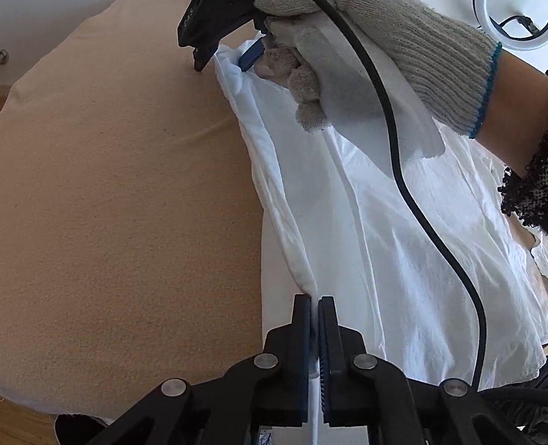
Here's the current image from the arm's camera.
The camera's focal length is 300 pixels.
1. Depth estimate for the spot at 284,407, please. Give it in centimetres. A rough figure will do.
6
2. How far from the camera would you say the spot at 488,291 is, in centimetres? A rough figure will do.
21
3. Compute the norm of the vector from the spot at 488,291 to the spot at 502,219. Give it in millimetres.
224
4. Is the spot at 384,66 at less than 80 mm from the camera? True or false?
False
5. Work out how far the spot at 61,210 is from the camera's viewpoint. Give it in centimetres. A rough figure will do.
15
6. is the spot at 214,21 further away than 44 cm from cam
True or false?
False
